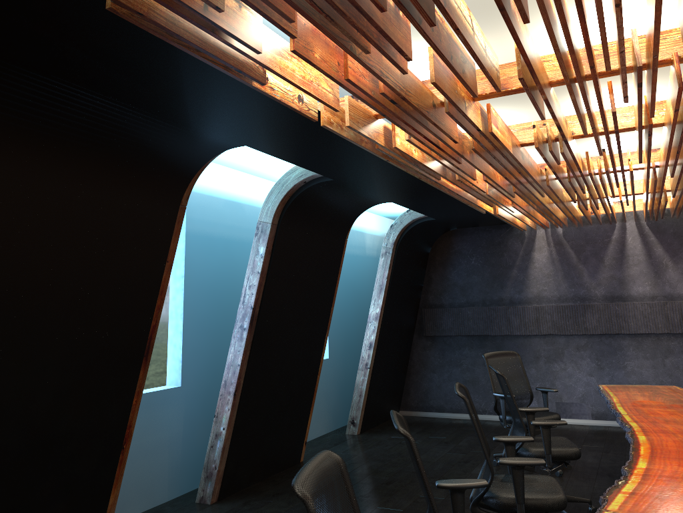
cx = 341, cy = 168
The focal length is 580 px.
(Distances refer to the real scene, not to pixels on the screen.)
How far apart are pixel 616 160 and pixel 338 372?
17.7 ft

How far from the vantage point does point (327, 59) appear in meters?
2.89

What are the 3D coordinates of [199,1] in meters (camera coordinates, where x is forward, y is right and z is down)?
(2.26, -0.55, -0.64)

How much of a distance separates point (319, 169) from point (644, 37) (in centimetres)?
290

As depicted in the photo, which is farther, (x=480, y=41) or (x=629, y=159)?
(x=629, y=159)

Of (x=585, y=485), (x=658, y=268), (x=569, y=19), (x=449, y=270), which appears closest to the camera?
(x=569, y=19)

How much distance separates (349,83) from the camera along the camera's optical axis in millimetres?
3100

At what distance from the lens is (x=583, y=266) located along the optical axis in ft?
29.8

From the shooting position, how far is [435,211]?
7956 mm

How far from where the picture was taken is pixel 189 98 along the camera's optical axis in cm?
351

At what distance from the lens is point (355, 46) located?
270 centimetres

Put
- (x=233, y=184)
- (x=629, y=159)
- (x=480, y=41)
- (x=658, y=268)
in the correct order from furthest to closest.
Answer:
(x=658, y=268) > (x=233, y=184) > (x=629, y=159) > (x=480, y=41)

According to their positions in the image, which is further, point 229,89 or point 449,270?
point 449,270

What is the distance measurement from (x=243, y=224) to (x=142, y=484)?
3075mm

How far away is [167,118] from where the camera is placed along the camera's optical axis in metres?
3.85

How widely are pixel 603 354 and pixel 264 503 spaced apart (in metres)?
5.63

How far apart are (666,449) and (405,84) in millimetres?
2980

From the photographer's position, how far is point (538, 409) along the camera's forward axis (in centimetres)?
551

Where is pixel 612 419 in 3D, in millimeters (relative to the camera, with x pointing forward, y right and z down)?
(8518, 3948, 3643)

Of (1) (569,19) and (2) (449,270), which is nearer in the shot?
(1) (569,19)

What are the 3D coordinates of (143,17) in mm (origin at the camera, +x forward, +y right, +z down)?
(2279, -771, -590)

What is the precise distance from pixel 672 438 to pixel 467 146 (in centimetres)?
254

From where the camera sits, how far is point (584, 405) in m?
8.71
